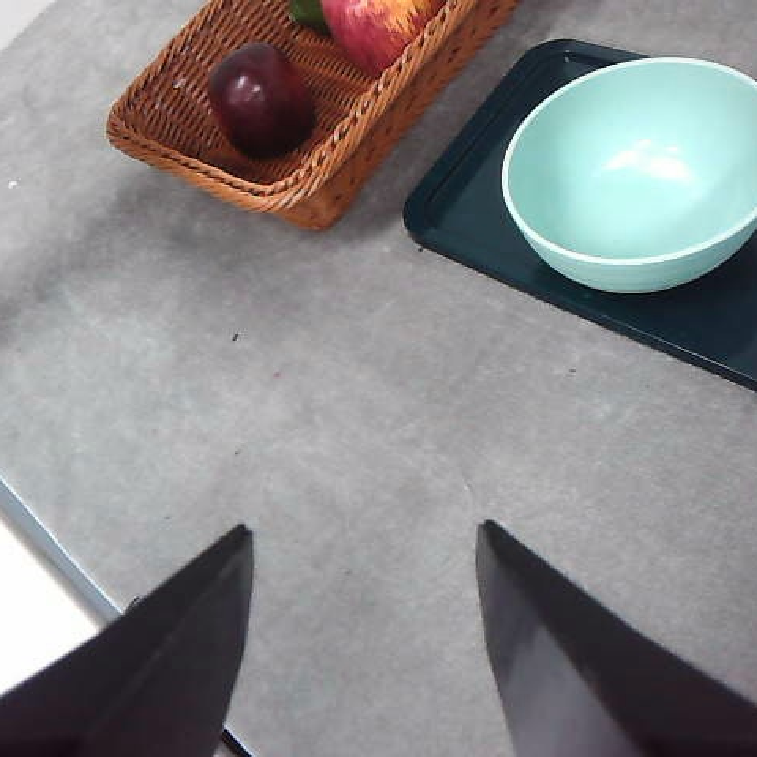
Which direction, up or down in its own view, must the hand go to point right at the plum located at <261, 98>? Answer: Up
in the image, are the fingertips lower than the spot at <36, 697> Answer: No
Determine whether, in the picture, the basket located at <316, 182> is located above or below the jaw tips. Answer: Above
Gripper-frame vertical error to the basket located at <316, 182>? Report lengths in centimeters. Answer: Up: 3.2 centimetres
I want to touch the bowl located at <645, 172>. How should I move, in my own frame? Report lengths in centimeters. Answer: Right: 14.8 centimetres; up: 3.7 centimetres; forward: 28.0 centimetres
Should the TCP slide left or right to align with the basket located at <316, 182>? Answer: Left
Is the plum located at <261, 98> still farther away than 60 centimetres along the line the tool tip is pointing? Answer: No
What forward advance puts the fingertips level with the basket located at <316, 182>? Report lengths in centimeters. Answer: 28.7 centimetres
